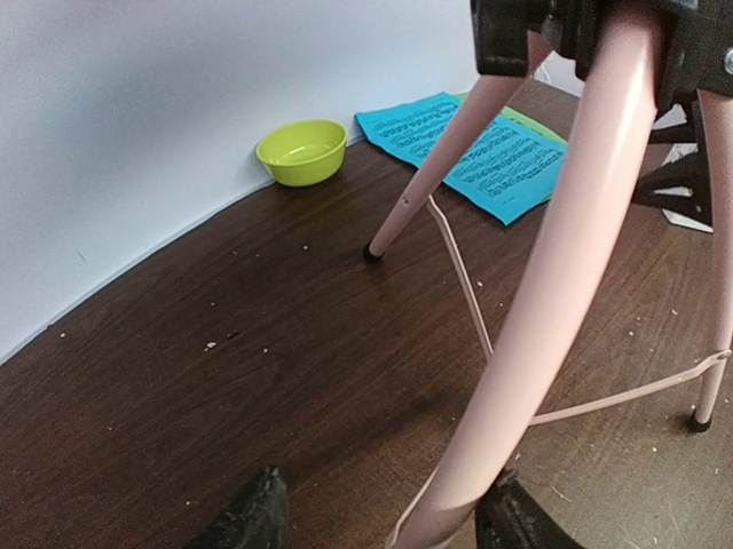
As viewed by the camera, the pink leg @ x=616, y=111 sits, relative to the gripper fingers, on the right.
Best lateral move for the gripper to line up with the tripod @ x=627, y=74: right.
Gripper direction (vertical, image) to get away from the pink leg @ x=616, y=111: down.
